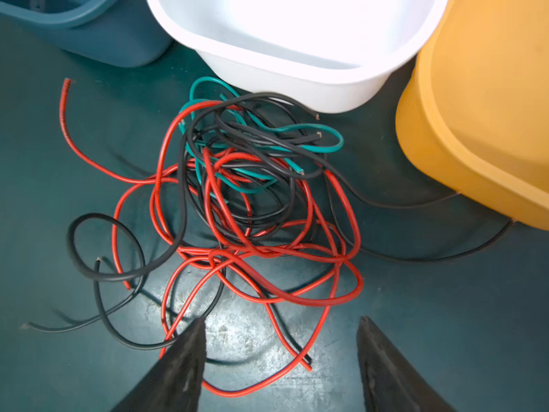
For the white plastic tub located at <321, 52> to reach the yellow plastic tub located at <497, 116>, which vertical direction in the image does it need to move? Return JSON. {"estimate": "down"}
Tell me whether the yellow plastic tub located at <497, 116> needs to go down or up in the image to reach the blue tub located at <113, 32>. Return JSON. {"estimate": "up"}
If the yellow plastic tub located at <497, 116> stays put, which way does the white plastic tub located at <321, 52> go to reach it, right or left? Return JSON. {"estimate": "right"}
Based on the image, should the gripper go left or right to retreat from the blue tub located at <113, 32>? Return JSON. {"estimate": "right"}
